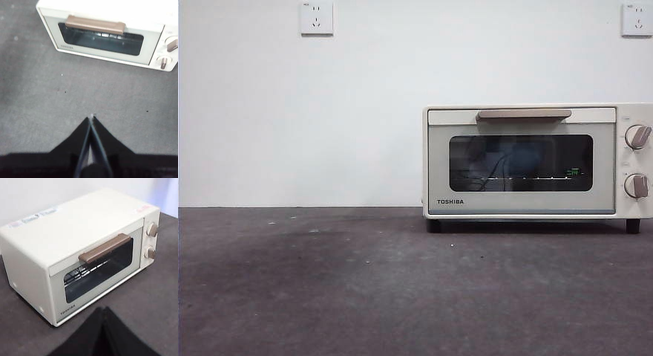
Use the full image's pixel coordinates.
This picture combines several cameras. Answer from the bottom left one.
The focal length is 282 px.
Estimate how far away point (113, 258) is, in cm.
68.7
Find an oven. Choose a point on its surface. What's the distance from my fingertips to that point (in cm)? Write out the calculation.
Where the fingertips would meet: pixel (104, 327), depth ≈ 12.3 cm
Oven: pixel (79, 249), depth ≈ 58.1 cm
Ahead = object depth - fingertip depth = 58.1 - 12.3 = 45.8 cm
Right of the fingertips ≈ -4.8 cm
Down from the fingertips ≈ -4.9 cm
Straight-line distance = sqrt(ahead^2 + right^2 + down^2) = sqrt(45.8^2 + (-4.8)^2 + (-4.9)^2) = 46.3 cm
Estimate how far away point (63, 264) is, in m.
0.57
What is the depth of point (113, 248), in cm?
62.0
